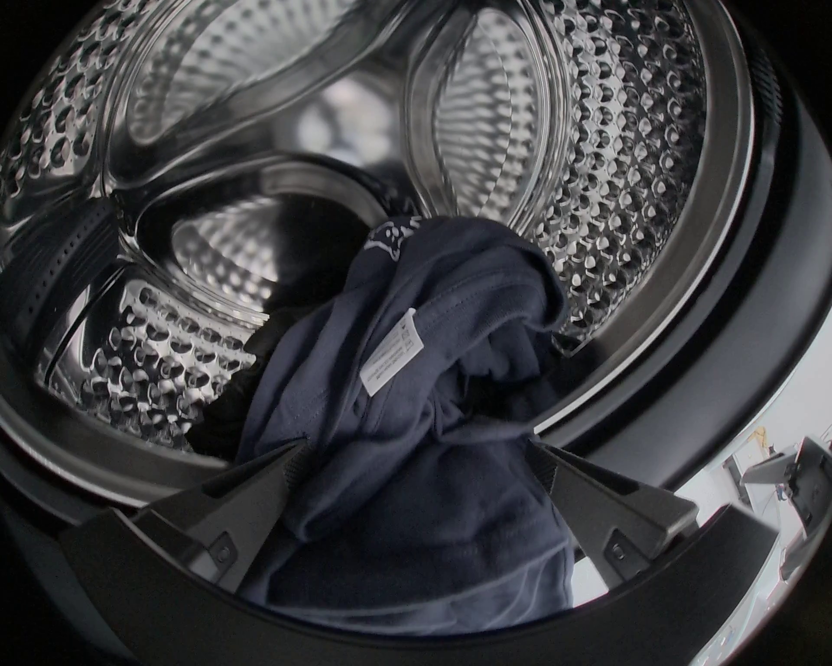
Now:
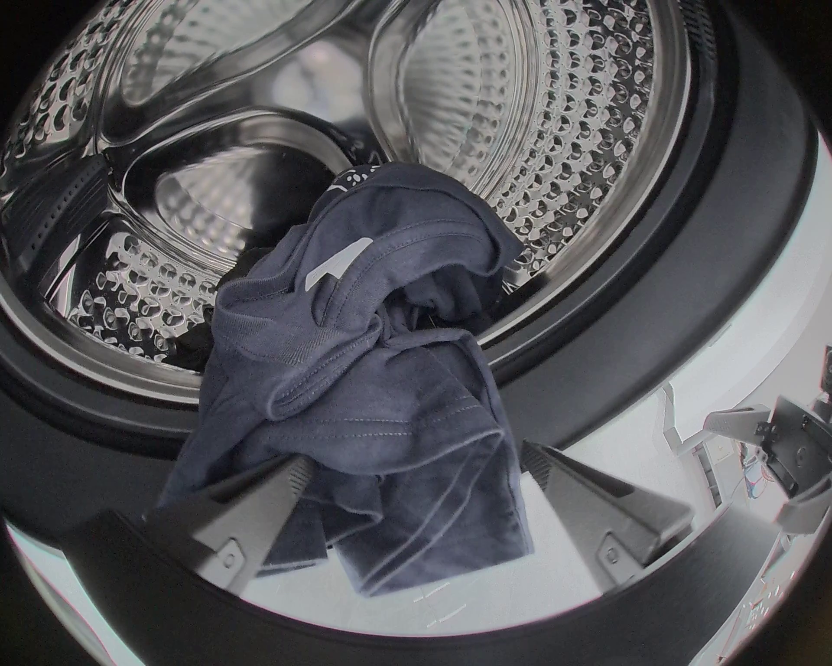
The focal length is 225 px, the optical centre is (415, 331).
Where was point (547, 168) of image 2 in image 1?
[583, 209]
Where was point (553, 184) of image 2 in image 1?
[590, 225]
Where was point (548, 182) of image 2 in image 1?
[585, 223]
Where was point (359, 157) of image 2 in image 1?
[394, 205]
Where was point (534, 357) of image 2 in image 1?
[601, 437]
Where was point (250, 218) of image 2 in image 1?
[275, 268]
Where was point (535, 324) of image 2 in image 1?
[602, 401]
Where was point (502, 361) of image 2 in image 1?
[569, 442]
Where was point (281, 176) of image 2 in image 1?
[309, 225]
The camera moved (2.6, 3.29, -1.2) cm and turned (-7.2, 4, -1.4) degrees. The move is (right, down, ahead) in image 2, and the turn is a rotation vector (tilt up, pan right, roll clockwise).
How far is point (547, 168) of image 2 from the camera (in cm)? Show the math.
Match in image 1: (583, 209)
Lens distortion: too large to triangulate
Depth by eye ~ 20.9 cm
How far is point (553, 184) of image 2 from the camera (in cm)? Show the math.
Match in image 1: (590, 225)
Lens distortion: too large to triangulate
Depth by eye ~ 20.8 cm
